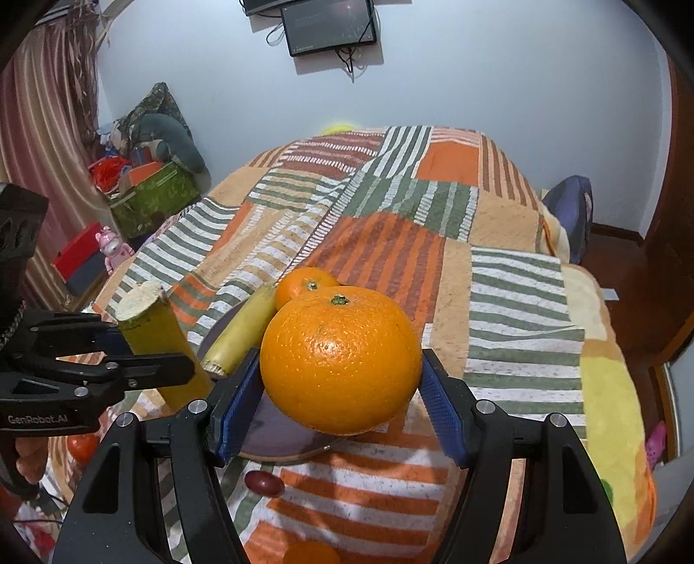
The point at column 380, row 482 and the plate near column 281, row 438: distance?
1: 4.0 centimeters
2: 7.9 centimeters
Answer: 2
The point at column 227, row 130 and the dark red date-like fruit near column 263, row 483: distance?
1: 159.7 centimeters
2: 331.6 centimeters
Answer: 1
The point at column 215, row 114 and the point at column 279, row 350: distance?
1: 160.6 centimeters
2: 235.7 centimeters
Answer: 1
The point at column 369, row 236 and the point at column 333, row 331: distance?
1: 27.5 centimeters
2: 93.5 centimeters
3: 14.9 centimeters
4: 50.7 centimeters
Answer: 1
The plate near column 281, row 438 — depth?
1: 34.5 centimeters
2: 17.4 centimeters
Answer: 2
